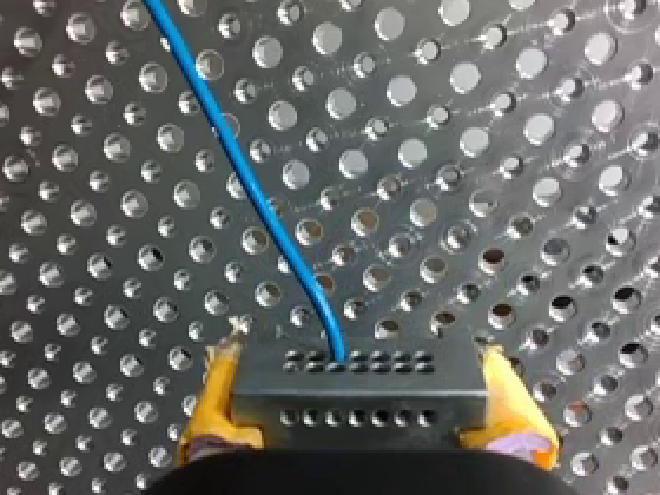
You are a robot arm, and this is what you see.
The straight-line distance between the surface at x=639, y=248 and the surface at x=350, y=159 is 9.8 cm.
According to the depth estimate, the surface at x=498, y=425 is 11.1 cm from the camera.
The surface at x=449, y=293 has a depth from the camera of 24.3 cm.
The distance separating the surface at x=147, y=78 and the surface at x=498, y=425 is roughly 17.9 cm.
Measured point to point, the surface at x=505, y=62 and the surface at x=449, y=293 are 7.7 cm apart.
